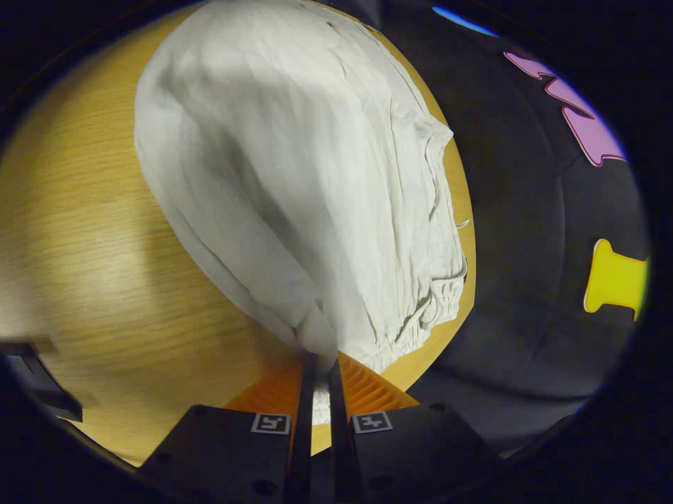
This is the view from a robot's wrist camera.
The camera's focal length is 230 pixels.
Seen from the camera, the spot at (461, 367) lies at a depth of 0.46 meters.
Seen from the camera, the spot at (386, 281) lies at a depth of 0.17 meters.
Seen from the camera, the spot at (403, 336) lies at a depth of 0.19 meters.
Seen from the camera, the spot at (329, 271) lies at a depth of 0.13 meters.
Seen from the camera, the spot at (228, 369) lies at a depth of 0.09 meters.
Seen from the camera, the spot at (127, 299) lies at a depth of 0.06 meters.
